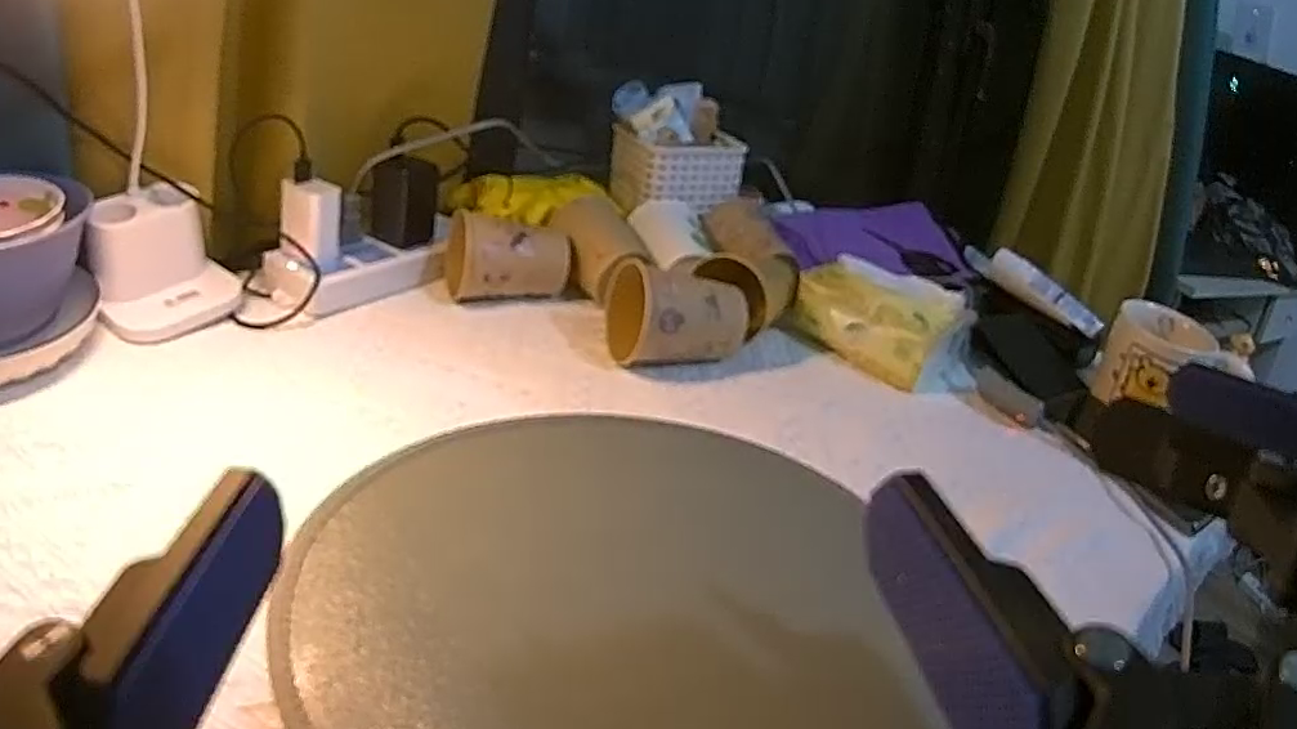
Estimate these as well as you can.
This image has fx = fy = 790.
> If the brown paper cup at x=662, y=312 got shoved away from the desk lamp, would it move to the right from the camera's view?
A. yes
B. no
A
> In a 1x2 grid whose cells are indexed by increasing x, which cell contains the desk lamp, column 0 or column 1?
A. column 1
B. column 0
B
